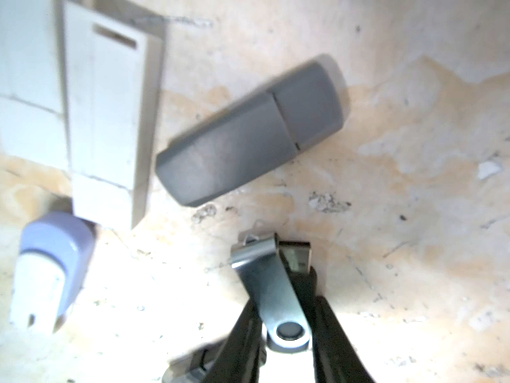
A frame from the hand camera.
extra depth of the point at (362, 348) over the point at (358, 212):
2.9cm
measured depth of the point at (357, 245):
7.6cm
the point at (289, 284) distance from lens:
7.5cm
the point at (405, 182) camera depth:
6.6cm
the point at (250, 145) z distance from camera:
6.2cm
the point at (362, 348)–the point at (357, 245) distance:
5.9cm
